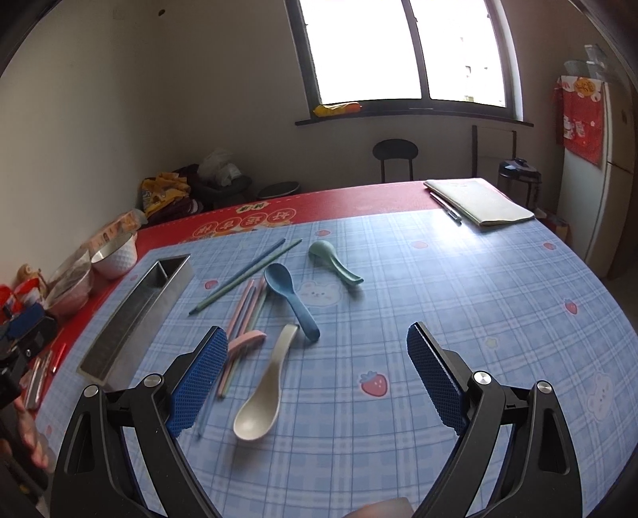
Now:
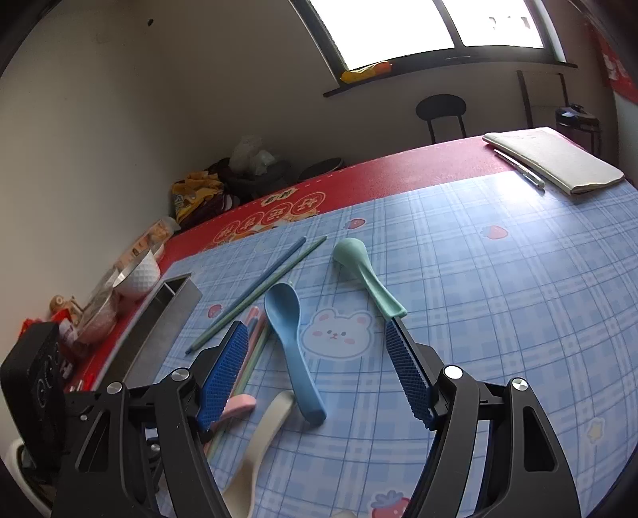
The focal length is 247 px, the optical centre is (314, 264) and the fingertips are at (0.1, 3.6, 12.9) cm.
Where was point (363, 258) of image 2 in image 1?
[332, 253]
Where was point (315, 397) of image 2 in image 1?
[313, 322]
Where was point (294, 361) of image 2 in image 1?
[296, 303]
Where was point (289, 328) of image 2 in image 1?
[287, 288]
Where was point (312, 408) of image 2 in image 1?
[312, 327]
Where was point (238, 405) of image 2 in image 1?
[255, 335]
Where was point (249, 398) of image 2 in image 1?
[260, 332]
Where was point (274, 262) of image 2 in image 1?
[260, 253]
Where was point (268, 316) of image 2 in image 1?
[268, 282]
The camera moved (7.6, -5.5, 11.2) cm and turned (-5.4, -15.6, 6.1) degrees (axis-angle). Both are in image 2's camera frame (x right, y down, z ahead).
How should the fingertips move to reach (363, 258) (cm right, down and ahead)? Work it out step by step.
Same point in image 1: (332, 253)
Lens distortion: small
Corrected for the turn = (332, 253) rotated by (5.4, 15.6, -6.1) degrees = (400, 222)
Parallax in x = 400 − 363 = 37 px
Pixels from centre = 400 − 314 = 86 px
Depth = (focal length × move right − pixels from centre × move ahead) / parallax = (247 × 7.6 − 86 × 11.2) / 37 = (1877.2 − 963.2) / 37 = 914 / 37 = 24.7 cm
Right of the camera = (x − centre x) × depth / focal length = (363 − 314) × 24.7 / 247 = 4.9 cm
Down from the camera = (y − centre y) × depth / focal length = (258 − 264) × 24.7 / 247 = -0.6 cm
From the fingertips = (right, down, depth) − fingertips = (4.9, -0.6, 24.7) − (0.1, 3.6, 12.9) = (4.8, -4.2, 11.8) cm
Between the fingers? no
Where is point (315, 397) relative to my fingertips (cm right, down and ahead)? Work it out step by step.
Same point in image 1: (313, 322)
Lens distortion: too large to triangulate
Estimated depth ≈ 14.9 cm
Right of the camera ≈ 0.0 cm
Down from the camera ≈ 8.9 cm
From the fingertips = (right, down, depth) − fingertips = (0.0, 8.9, 14.9) − (0.1, 3.6, 12.9) = (-0.1, 5.3, 2.0) cm
Between the fingers? no
